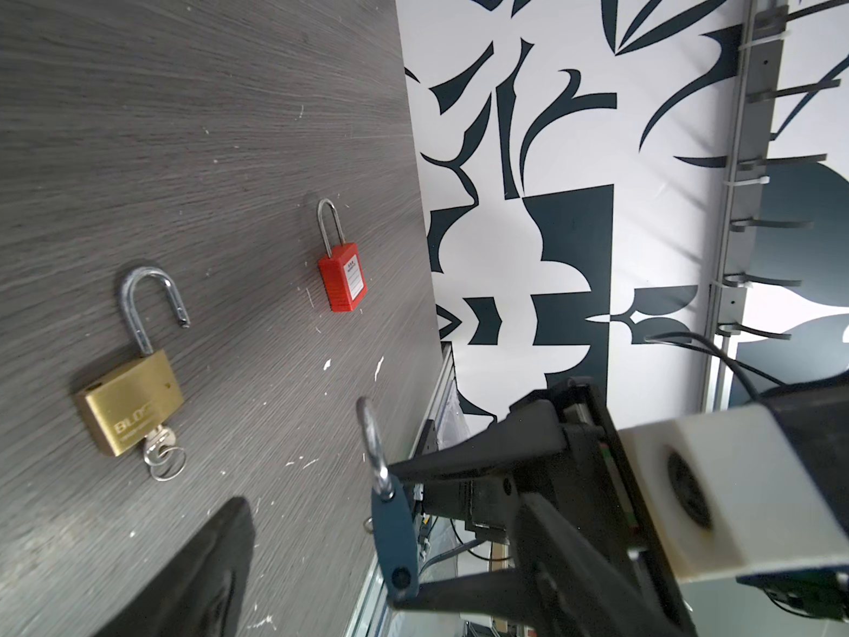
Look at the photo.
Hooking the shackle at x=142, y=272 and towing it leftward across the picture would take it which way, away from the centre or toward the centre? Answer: Away from the centre
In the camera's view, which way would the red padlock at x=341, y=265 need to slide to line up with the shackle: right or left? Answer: Left
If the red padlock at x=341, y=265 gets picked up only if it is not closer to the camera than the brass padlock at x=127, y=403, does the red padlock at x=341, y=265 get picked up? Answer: Yes
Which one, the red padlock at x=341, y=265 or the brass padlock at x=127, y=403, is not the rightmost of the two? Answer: The brass padlock
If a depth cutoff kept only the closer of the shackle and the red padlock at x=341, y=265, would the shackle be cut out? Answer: No
